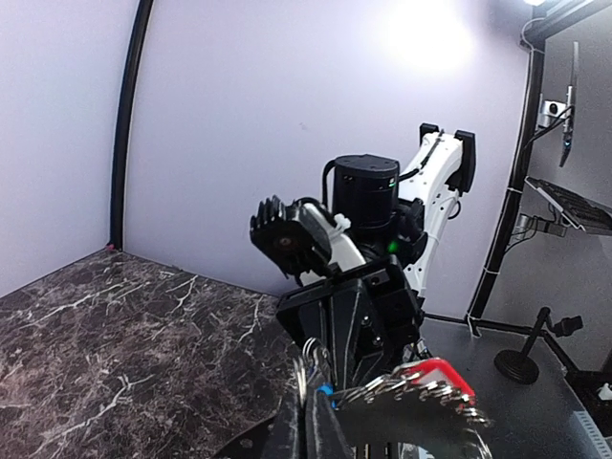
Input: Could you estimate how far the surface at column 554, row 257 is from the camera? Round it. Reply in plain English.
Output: Estimated at 0.82 m.
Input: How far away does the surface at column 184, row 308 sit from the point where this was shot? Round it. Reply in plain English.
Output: Approximately 0.63 m.
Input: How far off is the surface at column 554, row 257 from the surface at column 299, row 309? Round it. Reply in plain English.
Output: roughly 1.00 m
